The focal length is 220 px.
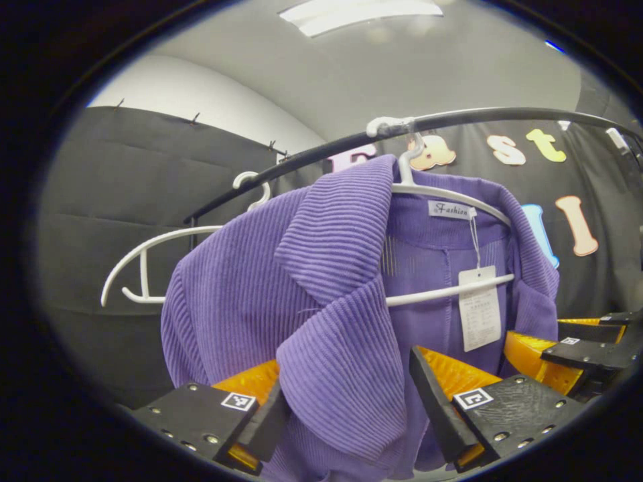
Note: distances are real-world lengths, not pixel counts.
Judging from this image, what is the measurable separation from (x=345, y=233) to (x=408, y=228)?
0.09 m

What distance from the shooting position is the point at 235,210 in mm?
1031

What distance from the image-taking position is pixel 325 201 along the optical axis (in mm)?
124

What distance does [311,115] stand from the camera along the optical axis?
245.7cm

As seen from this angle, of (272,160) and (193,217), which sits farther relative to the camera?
(272,160)

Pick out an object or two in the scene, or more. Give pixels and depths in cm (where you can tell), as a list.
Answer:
- white paper tag [481,308]: 15.6 cm
- cardigan [296,294]: 12.6 cm
- white hanger [451,294]
- dark rail [490,116]: 12.4 cm
- small sewn label [453,211]: 16.4 cm

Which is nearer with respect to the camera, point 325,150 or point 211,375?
point 211,375

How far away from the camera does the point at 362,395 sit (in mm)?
77

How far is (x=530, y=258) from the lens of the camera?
0.13 metres

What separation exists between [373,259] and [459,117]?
18.8cm

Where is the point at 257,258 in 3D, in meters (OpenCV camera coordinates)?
(-0.042, 0.013, 0.136)

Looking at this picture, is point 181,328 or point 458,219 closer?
point 181,328

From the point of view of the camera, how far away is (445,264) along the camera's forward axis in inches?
6.55

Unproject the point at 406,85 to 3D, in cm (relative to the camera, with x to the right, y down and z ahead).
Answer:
(89.1, -206.2, 168.6)

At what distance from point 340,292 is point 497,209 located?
18.8 cm

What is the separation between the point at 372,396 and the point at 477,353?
15.9 cm

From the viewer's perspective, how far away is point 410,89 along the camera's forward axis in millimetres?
1736

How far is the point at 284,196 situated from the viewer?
148mm
